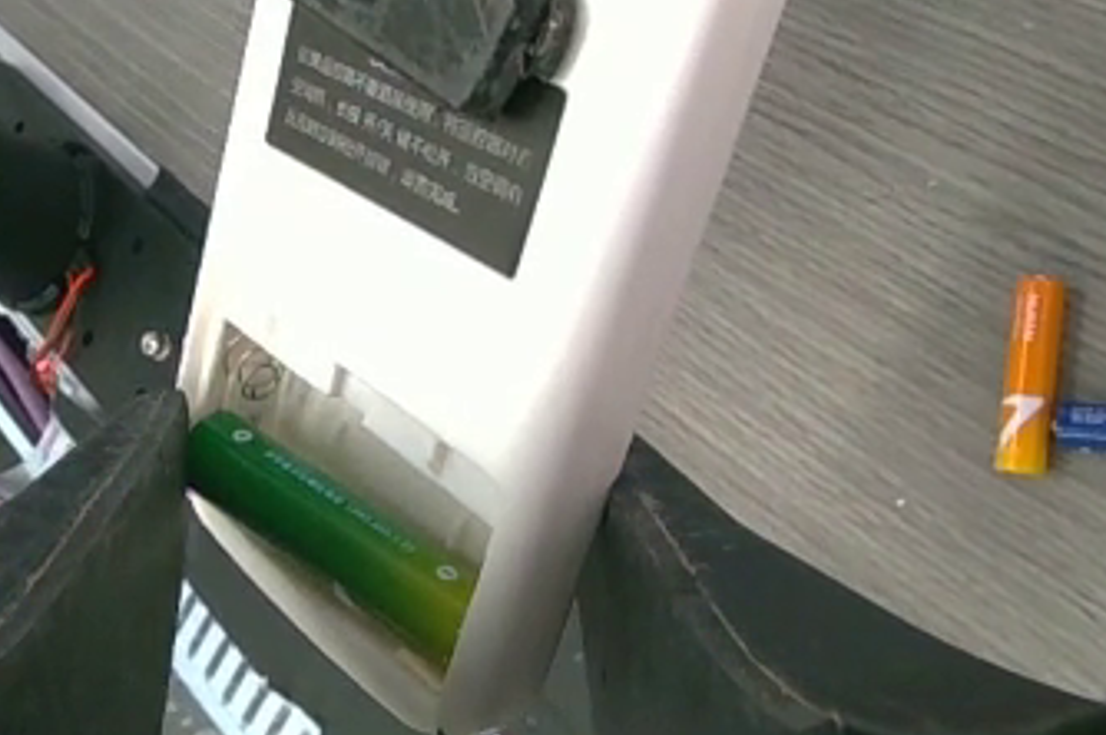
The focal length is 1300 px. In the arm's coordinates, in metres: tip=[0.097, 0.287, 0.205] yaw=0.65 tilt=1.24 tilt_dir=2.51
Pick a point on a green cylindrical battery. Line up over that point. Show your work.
Green cylindrical battery: pixel (329, 521)
Where the gripper would land: (381, 443)
Offset right in the picture ≈ 0.009 m (as if seen from straight overhead; perspective puts the point's pixel left of the landing spot)
Offset up in the picture ≈ -0.010 m
Picture right, in the arm's axes = (cos(yaw), sin(yaw)) = (cos(0.65), sin(0.65)) = (0.796, 0.605)
Picture up, in the arm's axes = (-sin(yaw), cos(yaw)) = (-0.605, 0.796)
Move = offset right * picture right + offset up * picture up = 0.009 * (0.796, 0.605) + (-0.010) * (-0.605, 0.796) = (0.013, -0.003) m
Goal = tip + move = (0.097, 0.287) + (0.013, -0.003) = (0.110, 0.284) m
Length of the move = sqrt(0.013^2 + (-0.003)^2) = 0.013 m
Already lined up (within 0.02 m)? 0.013 < 0.02, so yes
